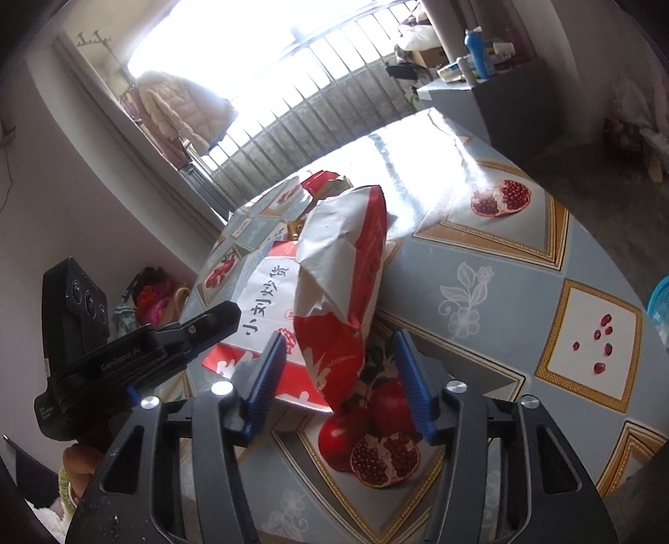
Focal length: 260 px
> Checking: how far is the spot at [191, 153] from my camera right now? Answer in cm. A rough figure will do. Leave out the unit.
160
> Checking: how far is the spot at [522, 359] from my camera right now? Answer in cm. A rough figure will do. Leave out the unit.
11
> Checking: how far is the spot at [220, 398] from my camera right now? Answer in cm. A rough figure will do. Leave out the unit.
7
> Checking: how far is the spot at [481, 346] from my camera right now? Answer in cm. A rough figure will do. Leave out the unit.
13
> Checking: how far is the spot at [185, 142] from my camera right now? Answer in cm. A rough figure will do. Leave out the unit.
152
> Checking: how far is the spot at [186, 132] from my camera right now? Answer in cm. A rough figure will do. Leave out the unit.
142
